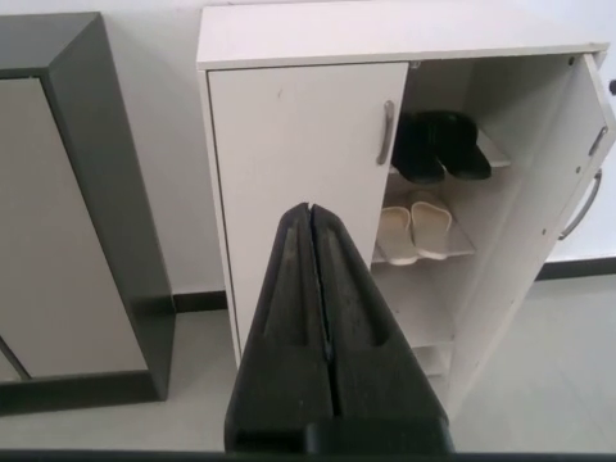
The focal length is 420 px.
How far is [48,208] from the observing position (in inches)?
22.62

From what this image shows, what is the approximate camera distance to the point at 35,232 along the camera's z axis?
596 mm

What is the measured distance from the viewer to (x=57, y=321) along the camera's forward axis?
2.356 feet

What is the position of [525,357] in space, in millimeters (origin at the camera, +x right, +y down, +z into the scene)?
(557, 326, 1105)

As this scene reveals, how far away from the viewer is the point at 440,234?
2.811 feet

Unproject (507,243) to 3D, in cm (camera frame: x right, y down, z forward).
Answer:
(34.6, 2.2, 75.1)

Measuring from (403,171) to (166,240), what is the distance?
583mm

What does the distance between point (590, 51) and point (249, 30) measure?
459 mm

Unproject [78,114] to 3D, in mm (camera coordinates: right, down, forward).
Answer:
(-318, -162, 555)

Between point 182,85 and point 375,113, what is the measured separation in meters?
0.39

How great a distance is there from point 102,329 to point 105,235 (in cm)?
22.0

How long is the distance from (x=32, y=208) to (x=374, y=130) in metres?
0.50

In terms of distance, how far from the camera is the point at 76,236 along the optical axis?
61.2cm

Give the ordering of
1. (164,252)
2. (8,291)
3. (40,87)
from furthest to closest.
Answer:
(164,252), (8,291), (40,87)

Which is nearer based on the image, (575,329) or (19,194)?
(19,194)

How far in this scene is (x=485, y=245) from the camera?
2.605ft

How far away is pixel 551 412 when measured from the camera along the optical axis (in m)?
1.01

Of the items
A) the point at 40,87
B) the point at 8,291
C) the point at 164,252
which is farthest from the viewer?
the point at 164,252

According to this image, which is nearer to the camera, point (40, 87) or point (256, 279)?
point (40, 87)

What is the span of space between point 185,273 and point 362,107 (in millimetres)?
688

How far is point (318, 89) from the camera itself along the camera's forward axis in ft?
1.77

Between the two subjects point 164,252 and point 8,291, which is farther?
point 164,252

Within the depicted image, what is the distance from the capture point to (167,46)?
0.72 meters
